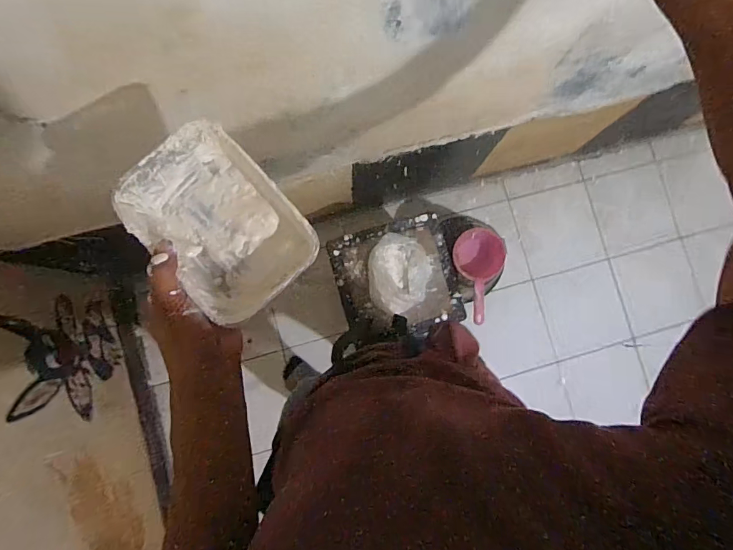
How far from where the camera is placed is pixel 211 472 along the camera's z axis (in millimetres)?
387

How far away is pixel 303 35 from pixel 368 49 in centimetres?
8.7

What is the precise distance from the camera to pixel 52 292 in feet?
3.347

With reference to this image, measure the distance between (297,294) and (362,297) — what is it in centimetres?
44.6

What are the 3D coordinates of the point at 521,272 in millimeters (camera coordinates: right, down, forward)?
(551, -8, 1452)

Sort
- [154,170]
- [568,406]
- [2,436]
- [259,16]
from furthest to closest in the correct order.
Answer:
[568,406] > [2,436] > [259,16] > [154,170]

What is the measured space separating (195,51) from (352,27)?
186 mm

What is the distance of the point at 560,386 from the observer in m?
1.341

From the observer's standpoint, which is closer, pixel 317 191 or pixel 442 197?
pixel 317 191

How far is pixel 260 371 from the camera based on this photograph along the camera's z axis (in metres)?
1.385

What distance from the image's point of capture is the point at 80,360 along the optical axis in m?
1.097

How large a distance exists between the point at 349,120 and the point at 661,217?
1.222 meters

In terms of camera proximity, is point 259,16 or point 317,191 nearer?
point 259,16

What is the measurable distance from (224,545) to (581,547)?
30.6 centimetres

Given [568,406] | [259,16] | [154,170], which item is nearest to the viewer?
[154,170]

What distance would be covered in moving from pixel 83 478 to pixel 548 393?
1.282 meters

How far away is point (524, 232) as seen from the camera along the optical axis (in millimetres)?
1464

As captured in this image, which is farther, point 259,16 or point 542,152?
point 542,152

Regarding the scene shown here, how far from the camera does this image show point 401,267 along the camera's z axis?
40.41 inches

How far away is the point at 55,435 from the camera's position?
0.978 meters

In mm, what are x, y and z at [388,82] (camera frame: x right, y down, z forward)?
(38, -302, 662)

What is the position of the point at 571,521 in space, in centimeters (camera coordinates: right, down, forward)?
(18.0, 21.5, 35.7)

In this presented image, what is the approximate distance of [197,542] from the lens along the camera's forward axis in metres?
0.368
